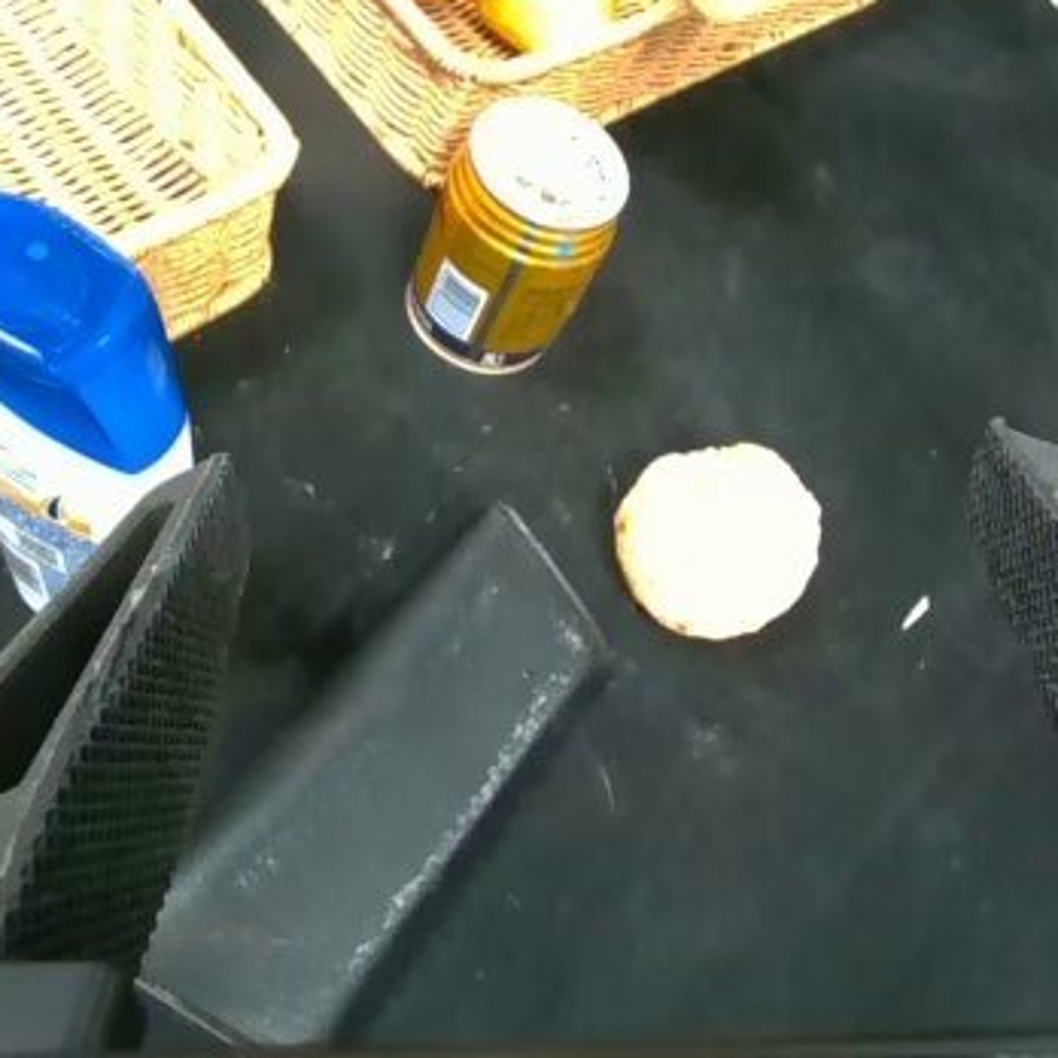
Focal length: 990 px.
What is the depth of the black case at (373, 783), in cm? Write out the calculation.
Physical size ≈ 6.1 cm
Endpoints: (298, 729), (460, 846)
Size in pixels = √((460 - 298)² + (846 - 729)²) = 200 px
Depth = focal length · physical size / size in pixels = 990 · 6.1 / 200 = 30.2 cm
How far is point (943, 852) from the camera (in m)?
0.383
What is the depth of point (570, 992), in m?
0.315
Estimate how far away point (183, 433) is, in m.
0.215
